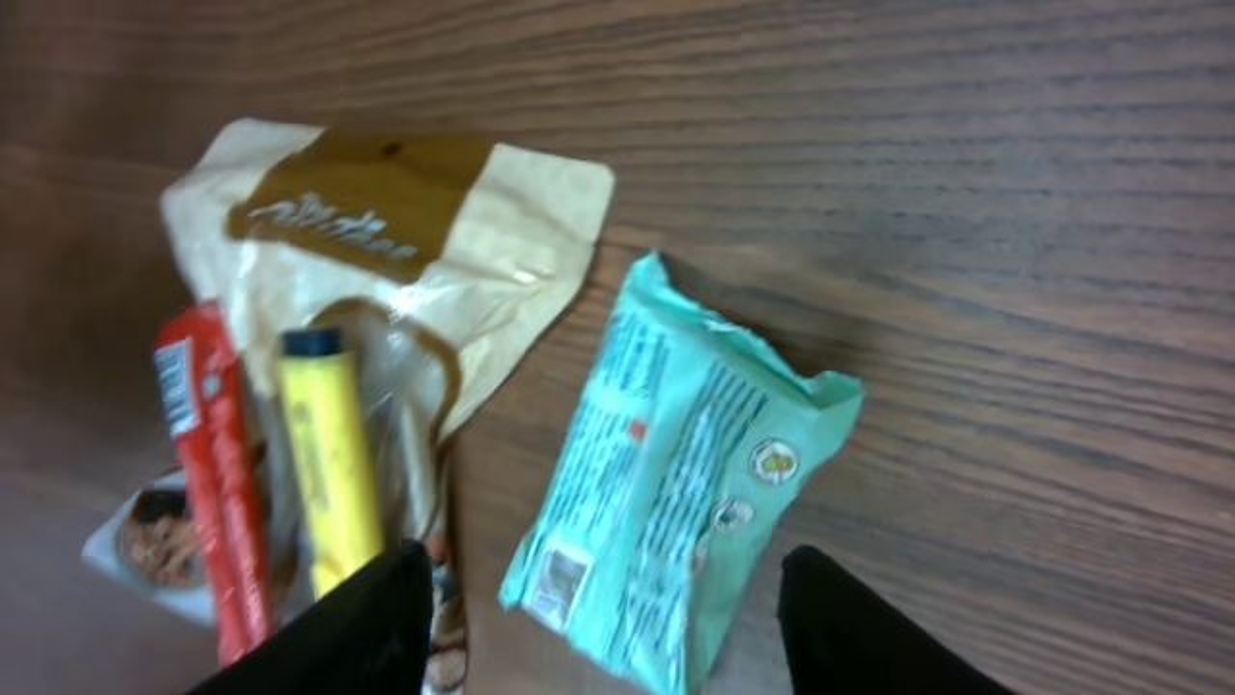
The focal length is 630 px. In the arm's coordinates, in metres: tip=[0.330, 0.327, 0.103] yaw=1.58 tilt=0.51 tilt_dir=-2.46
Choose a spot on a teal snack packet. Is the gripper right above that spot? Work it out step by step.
Teal snack packet: at (666, 485)
Going straight down, the gripper lands at: (707, 468)
Error right in the picture ≈ -0.011 m
Error up in the picture ≈ -0.006 m
Picture right, in the arm's axes = (cos(yaw), sin(yaw)) = (cos(1.58), sin(1.58)) = (-0.009, 1.000)
Picture up, in the arm's axes = (-sin(yaw), cos(yaw)) = (-1.000, -0.009)
Move = error right * picture right + error up * picture up = -0.011 * (-0.009, 1.000) + (-0.006) * (-1.000, -0.009) = (0.006, -0.011) m
Goal = tip + move = (0.330, 0.327) + (0.006, -0.011) = (0.336, 0.316) m
Length of the move = sqrt(0.006^2 + (-0.011)^2) = 0.013 m
Lined up (within 0.02 m)? 0.013 < 0.02, so yes
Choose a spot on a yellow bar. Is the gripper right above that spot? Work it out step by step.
Yellow bar: at (330, 454)
Going straight down, the gripper lands at: (707, 468)
Error right in the picture ≈ -0.111 m
Error up in the picture ≈ -0.002 m
Picture right, in the arm's axes = (cos(yaw), sin(yaw)) = (cos(1.58), sin(1.58)) = (-0.009, 1.000)
Picture up, in the arm's axes = (-sin(yaw), cos(yaw)) = (-1.000, -0.009)
Move = error right * picture right + error up * picture up = -0.111 * (-0.009, 1.000) + (-0.002) * (-1.000, -0.009) = (0.003, -0.111) m
Goal = tip + move = (0.330, 0.327) + (0.003, -0.111) = (0.333, 0.216) m
Length of the move = sqrt(0.003^2 + (-0.111)^2) = 0.111 m
Lined up (within 0.02 m)? 0.111 >= 0.02, so no
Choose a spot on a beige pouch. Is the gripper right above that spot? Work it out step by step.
Beige pouch: at (388, 215)
Going straight down, the gripper lands at: (707, 468)
Error right in the picture ≈ -0.103 m
Error up in the picture ≈ 0.072 m
Picture right, in the arm's axes = (cos(yaw), sin(yaw)) = (cos(1.58), sin(1.58)) = (-0.009, 1.000)
Picture up, in the arm's axes = (-sin(yaw), cos(yaw)) = (-1.000, -0.009)
Move = error right * picture right + error up * picture up = -0.103 * (-0.009, 1.000) + 0.072 * (-1.000, -0.009) = (-0.071, -0.104) m
Goal = tip + move = (0.330, 0.327) + (-0.071, -0.104) = (0.259, 0.223) m
Length of the move = sqrt((-0.071)^2 + (-0.104)^2) = 0.126 m
Lined up (within 0.02 m)? 0.126 >= 0.02, so no
